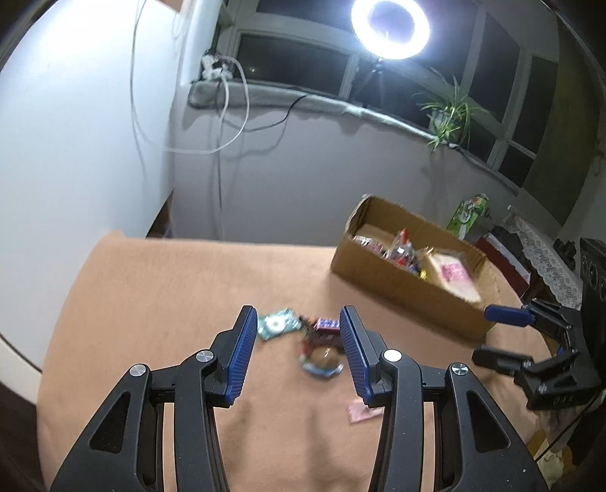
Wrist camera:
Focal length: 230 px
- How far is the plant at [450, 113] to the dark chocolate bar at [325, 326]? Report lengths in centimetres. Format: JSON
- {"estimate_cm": 79.7}
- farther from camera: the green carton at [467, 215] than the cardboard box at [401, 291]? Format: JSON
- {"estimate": true}
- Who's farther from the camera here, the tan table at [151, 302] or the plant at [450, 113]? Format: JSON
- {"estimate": "plant"}
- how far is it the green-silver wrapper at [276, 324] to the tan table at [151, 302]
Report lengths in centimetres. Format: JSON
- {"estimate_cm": 13.6}
